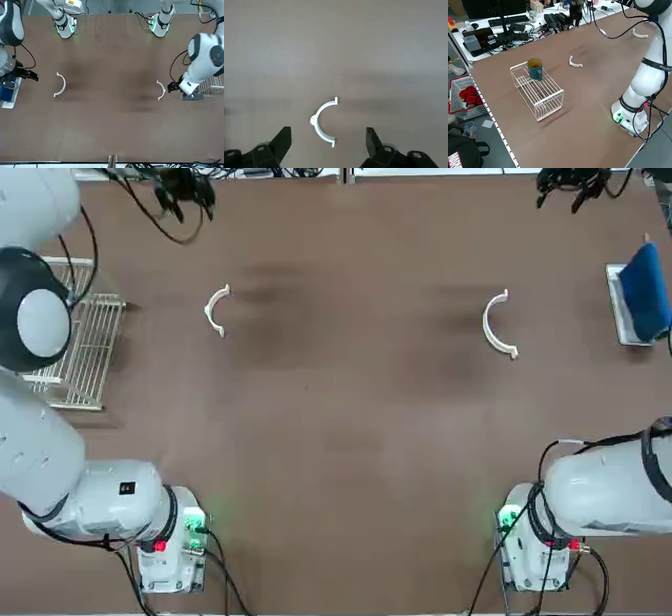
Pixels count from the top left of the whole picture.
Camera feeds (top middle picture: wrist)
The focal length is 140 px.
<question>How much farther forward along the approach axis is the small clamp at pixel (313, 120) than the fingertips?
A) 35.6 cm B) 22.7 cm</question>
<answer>B</answer>
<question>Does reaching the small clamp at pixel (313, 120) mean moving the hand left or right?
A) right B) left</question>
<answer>B</answer>
